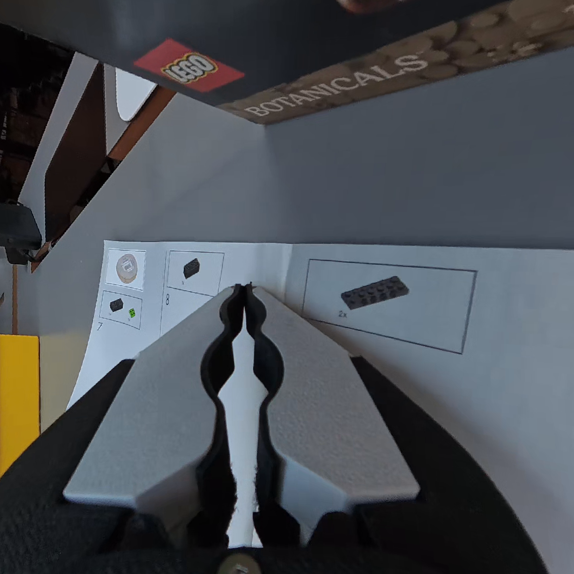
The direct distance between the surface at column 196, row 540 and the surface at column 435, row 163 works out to 168 mm.
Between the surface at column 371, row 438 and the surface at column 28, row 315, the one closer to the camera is the surface at column 371, row 438.
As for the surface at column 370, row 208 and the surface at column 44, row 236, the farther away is the surface at column 44, row 236.
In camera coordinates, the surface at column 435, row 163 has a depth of 108 mm.
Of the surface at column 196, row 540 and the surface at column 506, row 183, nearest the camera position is the surface at column 506, row 183.
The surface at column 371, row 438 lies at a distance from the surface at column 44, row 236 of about 559 mm.
